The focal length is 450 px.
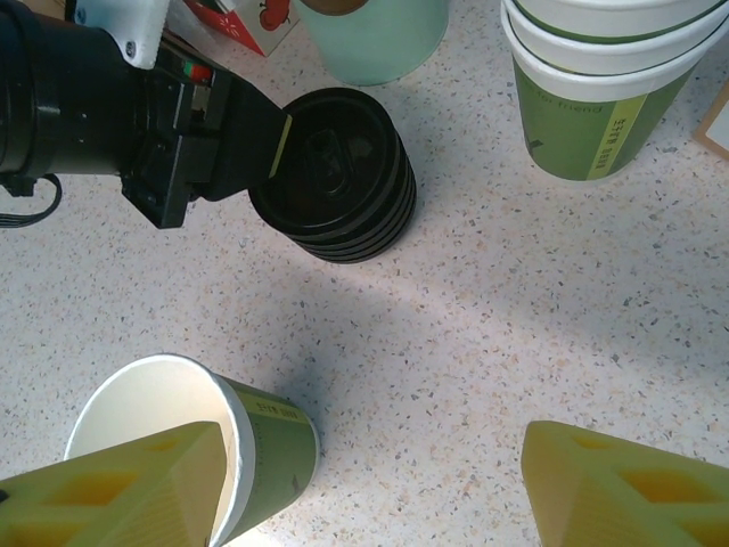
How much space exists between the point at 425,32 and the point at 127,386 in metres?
0.293

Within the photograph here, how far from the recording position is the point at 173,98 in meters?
0.171

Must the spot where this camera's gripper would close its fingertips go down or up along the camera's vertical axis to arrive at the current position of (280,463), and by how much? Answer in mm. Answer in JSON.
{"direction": "down", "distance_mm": 51}

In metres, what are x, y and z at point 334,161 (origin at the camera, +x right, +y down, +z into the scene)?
(-0.019, -0.069, 0.265)

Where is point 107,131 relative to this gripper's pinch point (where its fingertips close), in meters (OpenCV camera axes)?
(-0.100, -0.091, 0.076)

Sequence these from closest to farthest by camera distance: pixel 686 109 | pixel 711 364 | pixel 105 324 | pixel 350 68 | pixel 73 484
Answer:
1. pixel 73 484
2. pixel 711 364
3. pixel 686 109
4. pixel 350 68
5. pixel 105 324

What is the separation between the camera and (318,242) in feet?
0.826

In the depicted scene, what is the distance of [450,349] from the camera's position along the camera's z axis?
0.864 feet

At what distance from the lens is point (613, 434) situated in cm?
22.5

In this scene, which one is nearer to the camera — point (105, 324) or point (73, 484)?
point (73, 484)

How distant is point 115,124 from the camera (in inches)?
6.71

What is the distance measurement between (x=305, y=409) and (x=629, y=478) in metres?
0.231

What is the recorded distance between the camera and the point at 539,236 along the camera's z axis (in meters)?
0.267

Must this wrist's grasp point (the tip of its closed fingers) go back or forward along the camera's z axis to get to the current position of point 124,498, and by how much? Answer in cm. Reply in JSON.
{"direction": "back", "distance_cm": 3.1}

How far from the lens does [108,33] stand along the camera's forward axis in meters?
0.175

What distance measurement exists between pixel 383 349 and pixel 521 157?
0.151m

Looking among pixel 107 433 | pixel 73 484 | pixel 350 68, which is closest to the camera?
pixel 73 484

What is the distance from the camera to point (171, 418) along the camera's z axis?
0.210 metres

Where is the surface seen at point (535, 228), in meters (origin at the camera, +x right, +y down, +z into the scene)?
(0.103, -0.030, 0.269)

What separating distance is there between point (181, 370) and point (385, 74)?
0.254m

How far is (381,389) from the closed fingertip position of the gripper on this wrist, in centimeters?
17.8

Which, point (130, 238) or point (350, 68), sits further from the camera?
point (130, 238)

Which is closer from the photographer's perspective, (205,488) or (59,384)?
(205,488)

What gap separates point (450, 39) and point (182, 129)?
239 millimetres

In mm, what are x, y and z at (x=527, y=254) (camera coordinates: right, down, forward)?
(97, -14, 266)

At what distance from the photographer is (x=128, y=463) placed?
72mm

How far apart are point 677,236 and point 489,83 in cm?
15.6
